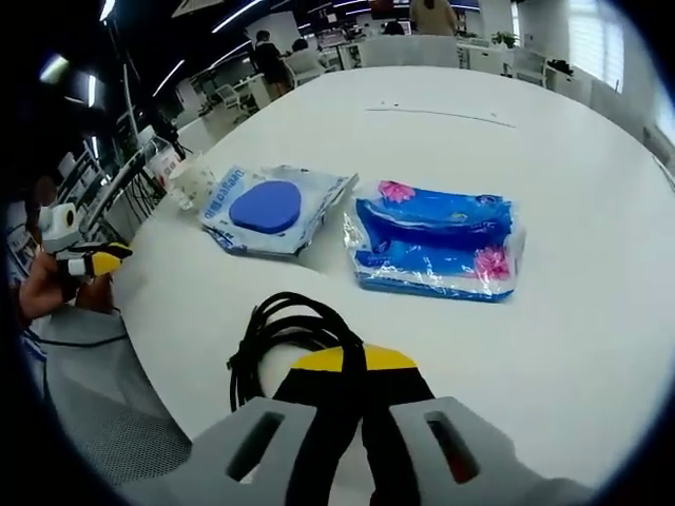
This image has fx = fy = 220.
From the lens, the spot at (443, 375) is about 0.117 metres away.
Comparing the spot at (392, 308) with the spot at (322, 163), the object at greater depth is the spot at (322, 163).
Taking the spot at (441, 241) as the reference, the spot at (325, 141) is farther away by 0.174 metres.
